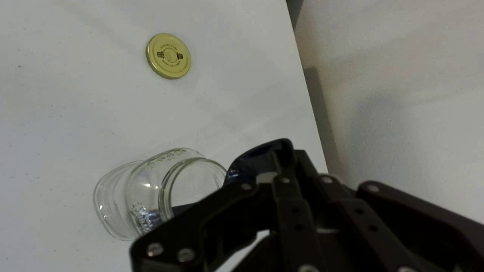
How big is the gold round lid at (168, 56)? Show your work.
Real size ≈ 6.5 cm
Edges: (151, 39), (185, 73)
Size in the image = √((185 - 151)² + (73 - 39)²) = 48 px
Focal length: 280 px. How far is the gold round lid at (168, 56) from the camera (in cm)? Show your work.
Depth = focal length · real size / size in the image = 280 · 6.5 / 48 = 37.9 cm
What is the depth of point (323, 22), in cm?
81.0
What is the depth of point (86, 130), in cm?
31.7
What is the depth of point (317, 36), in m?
0.831
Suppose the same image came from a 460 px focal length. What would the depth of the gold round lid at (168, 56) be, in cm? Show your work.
Depth = focal length · real size / size in the image = 460 · 6.5 / 48 = 62.3 cm
